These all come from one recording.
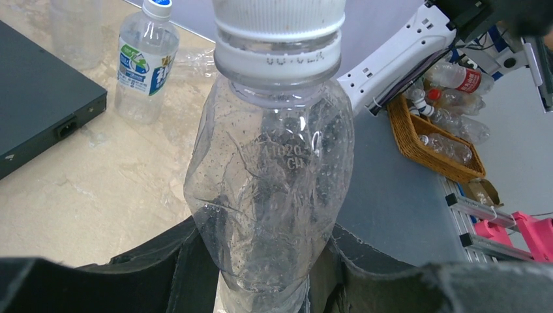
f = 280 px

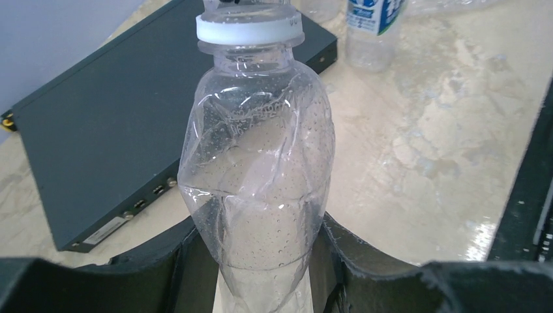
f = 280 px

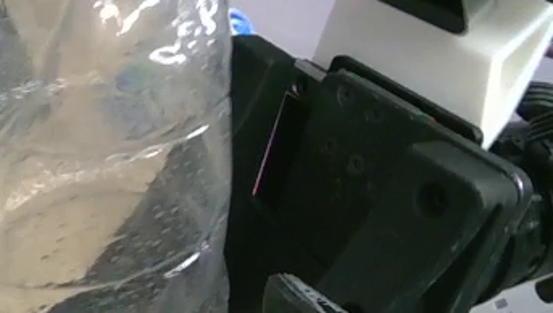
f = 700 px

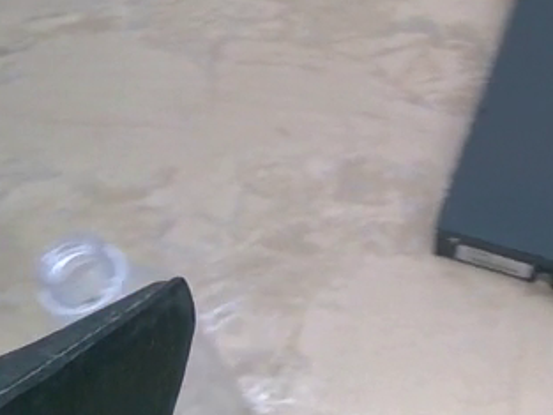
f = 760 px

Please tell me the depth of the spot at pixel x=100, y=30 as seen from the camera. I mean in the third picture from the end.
~54.1 cm.

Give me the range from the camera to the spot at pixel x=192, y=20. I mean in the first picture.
~67.0 cm.

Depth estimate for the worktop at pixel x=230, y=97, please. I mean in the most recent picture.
~61.7 cm.

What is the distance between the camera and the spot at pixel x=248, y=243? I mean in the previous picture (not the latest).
~21.2 cm.

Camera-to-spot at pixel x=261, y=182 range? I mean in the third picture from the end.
~8.5 cm.

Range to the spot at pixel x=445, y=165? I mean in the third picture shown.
~16.5 cm.

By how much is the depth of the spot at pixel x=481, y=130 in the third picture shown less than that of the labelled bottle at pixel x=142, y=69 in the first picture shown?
18.2 cm.

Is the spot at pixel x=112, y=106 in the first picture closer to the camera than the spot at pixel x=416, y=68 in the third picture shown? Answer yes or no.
No.

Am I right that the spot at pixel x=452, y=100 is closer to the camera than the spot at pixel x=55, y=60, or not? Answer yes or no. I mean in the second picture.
Yes.

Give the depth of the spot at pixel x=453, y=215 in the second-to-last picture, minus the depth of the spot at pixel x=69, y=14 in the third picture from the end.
-32.7 cm.

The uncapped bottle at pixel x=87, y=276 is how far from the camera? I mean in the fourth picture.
~32.3 cm.

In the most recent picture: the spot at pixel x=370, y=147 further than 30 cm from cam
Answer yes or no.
Yes.

